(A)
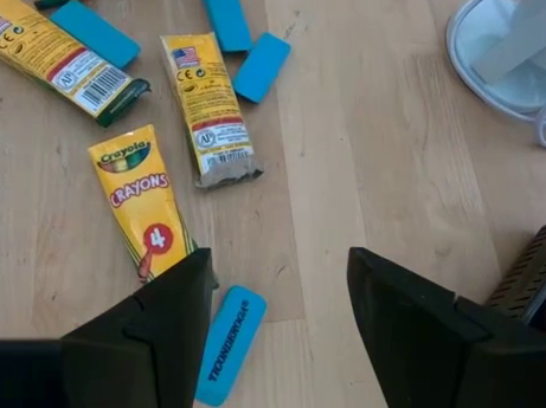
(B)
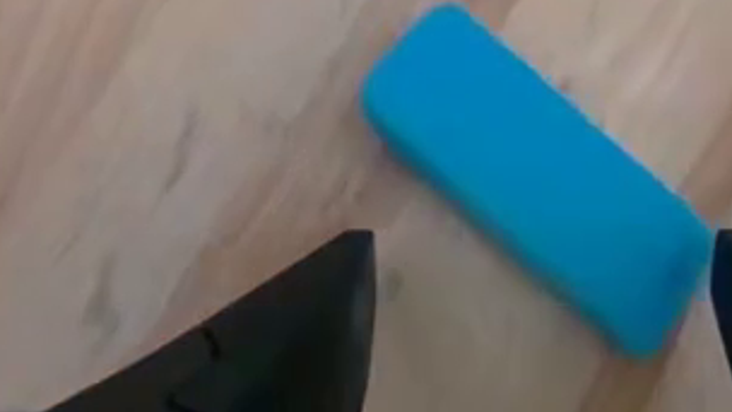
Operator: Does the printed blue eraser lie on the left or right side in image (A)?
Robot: left
